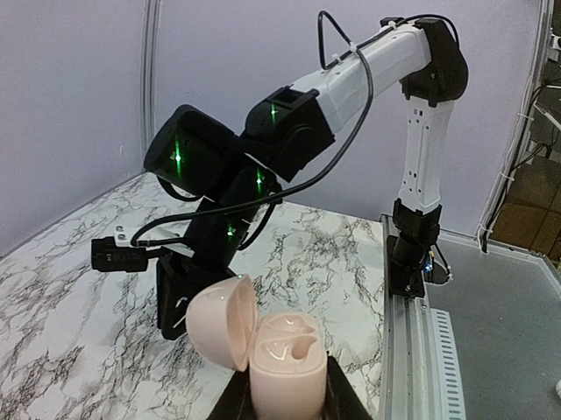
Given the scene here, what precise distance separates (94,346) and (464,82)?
0.608 metres

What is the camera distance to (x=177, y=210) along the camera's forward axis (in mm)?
655

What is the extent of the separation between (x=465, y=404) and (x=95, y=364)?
1.599ft

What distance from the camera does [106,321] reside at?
1.157 ft

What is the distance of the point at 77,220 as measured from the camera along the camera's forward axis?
0.562m

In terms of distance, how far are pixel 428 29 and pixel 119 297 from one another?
22.18 inches

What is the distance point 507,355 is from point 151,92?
107.3 cm

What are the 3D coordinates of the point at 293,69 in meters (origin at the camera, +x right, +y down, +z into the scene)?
(0.018, -0.360, 0.668)

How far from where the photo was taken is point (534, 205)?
1856 millimetres

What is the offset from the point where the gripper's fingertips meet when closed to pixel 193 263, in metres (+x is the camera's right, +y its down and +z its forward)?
(-0.086, -0.009, 0.168)

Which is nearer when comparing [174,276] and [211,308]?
[211,308]

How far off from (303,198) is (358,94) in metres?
0.530

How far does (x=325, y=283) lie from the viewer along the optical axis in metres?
0.495

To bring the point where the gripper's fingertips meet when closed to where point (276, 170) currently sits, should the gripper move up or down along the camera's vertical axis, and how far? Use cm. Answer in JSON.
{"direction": "up", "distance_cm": 9.4}

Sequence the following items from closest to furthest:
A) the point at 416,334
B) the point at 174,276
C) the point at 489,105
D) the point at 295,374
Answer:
the point at 295,374, the point at 174,276, the point at 416,334, the point at 489,105

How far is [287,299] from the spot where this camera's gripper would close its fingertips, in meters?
0.366

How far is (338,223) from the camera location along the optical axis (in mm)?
684

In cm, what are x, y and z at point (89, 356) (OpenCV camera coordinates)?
(-25.5, 18.3, 29.6)

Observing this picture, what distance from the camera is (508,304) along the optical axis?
0.472 metres

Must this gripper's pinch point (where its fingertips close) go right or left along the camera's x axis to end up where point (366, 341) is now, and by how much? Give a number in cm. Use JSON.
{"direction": "right", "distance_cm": 11.5}

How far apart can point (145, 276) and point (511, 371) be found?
2.048ft

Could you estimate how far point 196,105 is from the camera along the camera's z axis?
0.771m

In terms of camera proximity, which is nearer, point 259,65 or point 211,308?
point 211,308

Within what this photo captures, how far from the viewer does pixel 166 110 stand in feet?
2.635

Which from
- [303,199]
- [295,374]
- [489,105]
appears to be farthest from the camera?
[303,199]

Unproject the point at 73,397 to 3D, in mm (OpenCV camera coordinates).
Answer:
(-251, 215, 240)

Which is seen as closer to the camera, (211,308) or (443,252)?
(211,308)
